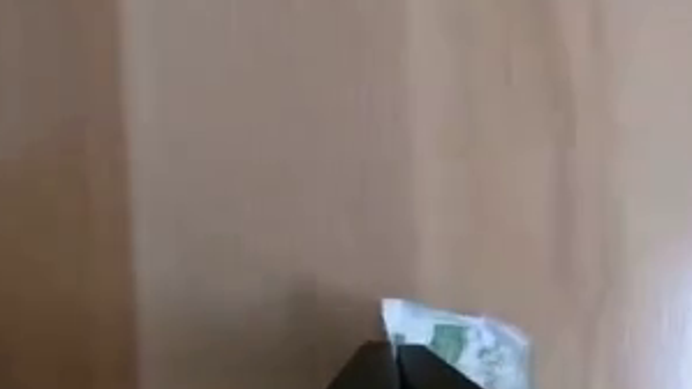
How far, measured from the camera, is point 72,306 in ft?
0.321

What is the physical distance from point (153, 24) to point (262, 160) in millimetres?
24

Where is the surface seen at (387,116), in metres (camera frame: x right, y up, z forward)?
(0.006, 0.012, 0.119)

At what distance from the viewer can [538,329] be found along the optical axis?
12.8 centimetres

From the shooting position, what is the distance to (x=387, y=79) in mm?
119

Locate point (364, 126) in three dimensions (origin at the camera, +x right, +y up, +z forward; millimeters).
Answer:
(3, 10, 117)

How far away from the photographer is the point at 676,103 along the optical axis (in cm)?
14.4

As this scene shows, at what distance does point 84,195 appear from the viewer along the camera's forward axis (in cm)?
9.9

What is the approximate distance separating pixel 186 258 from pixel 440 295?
0.137 ft

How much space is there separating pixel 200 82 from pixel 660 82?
0.285 feet

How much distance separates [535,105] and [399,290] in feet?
0.133

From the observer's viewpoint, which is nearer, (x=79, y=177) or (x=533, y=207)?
(x=79, y=177)

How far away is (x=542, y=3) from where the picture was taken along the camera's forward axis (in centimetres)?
13.2

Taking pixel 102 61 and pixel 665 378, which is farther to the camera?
pixel 665 378

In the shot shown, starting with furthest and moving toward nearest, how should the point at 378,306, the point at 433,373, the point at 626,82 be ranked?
the point at 626,82 → the point at 378,306 → the point at 433,373

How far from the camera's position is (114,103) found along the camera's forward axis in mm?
102

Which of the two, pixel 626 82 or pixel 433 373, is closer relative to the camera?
pixel 433 373

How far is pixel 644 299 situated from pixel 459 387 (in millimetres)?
65

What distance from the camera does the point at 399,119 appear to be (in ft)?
0.392

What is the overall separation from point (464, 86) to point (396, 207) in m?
0.023

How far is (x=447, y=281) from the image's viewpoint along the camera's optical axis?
121 mm

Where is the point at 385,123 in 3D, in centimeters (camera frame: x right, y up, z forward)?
(0.6, 1.1, 11.8)

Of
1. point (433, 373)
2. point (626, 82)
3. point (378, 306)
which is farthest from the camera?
point (626, 82)
